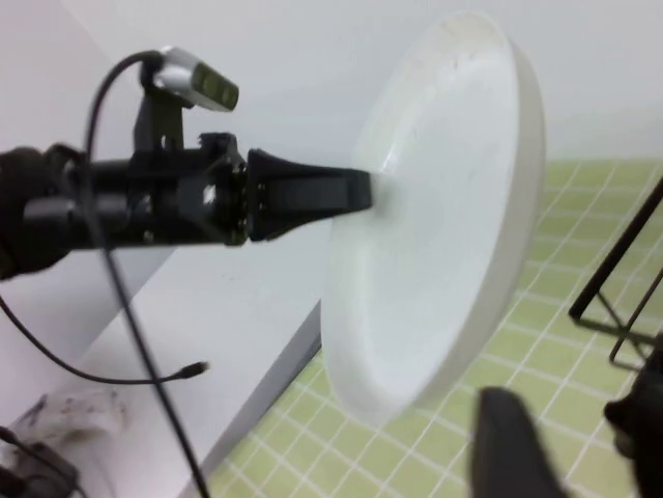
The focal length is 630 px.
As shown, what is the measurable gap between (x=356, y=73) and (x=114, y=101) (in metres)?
0.66

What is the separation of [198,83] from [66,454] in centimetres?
79.0

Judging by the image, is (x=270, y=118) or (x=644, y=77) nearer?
(x=644, y=77)

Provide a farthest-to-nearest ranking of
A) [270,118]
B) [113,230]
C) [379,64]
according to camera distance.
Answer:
1. [270,118]
2. [379,64]
3. [113,230]

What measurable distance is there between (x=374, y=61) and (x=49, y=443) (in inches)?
30.32

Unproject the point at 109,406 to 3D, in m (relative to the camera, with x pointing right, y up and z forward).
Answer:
(-0.325, -0.212, 0.933)

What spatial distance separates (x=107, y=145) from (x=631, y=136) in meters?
0.99

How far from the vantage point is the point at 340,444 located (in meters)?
0.62

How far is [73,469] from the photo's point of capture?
90.3 centimetres

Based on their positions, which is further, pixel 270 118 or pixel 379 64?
pixel 270 118

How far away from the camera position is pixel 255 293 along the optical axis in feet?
3.08

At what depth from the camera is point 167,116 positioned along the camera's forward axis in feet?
1.24

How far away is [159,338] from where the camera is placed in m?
1.03

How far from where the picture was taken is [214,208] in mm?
341

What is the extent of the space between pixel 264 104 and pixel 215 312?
13.67 inches

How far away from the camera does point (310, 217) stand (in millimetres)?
358

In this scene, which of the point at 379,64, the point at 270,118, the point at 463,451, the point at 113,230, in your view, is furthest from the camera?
the point at 270,118

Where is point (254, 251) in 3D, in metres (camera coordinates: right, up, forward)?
(-0.125, 0.018, 1.039)

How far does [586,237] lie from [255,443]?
413mm

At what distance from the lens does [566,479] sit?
17.93 inches

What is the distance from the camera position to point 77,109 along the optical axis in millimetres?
1300

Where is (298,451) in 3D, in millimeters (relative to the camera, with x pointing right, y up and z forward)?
(-32, -196, 652)

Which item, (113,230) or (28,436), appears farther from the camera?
(28,436)
